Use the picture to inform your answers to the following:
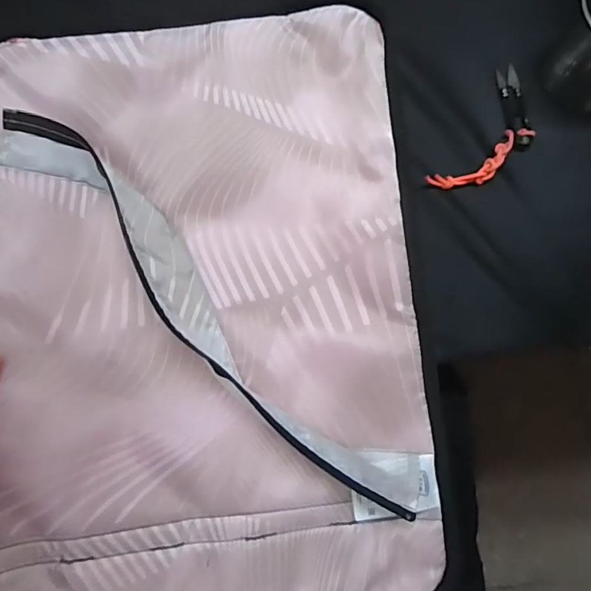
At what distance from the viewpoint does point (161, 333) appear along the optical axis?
1.305 ft

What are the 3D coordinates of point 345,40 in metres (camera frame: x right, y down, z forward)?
(0.042, -0.213, 0.377)

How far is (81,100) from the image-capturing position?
38.9 centimetres

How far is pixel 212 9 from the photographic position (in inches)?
22.46

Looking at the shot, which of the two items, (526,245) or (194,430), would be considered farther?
(526,245)

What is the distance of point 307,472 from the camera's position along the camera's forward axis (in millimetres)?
384

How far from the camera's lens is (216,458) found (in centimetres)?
38.1

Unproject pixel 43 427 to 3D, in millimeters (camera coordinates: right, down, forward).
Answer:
(-192, 101, 362)

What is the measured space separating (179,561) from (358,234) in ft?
0.96

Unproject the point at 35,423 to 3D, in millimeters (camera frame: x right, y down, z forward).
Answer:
(-199, 97, 361)

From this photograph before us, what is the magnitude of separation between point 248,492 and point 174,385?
0.340 feet

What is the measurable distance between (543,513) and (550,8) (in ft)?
3.25

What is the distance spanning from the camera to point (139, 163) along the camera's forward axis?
0.40 m

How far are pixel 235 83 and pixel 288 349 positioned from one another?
0.23 metres

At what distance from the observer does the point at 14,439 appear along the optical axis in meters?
0.35

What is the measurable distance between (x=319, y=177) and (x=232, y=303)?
13.2 cm

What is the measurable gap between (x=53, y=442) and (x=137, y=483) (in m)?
0.07

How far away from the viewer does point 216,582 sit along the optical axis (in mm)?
363

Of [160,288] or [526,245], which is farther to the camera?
[526,245]

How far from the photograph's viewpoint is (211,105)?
38.9 centimetres
